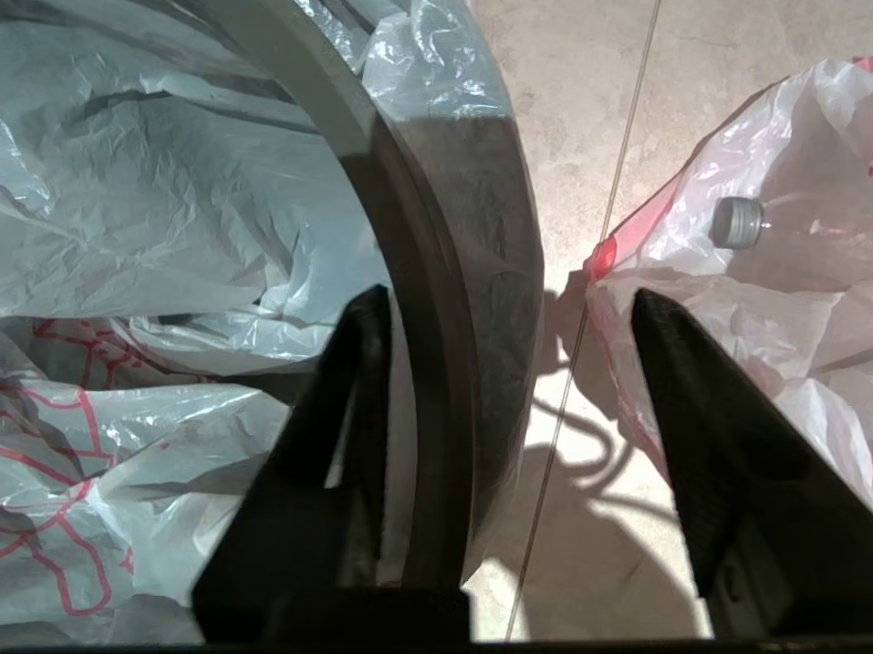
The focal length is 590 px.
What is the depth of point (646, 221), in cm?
34.2
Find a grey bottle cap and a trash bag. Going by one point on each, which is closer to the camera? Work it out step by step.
Grey bottle cap: pixel (737, 222), depth ≈ 31.4 cm
Trash bag: pixel (843, 235), depth ≈ 28.3 cm
Comparison: 28.3 < 31.4
Answer: trash bag
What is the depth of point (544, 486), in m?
0.397
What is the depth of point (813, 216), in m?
0.296
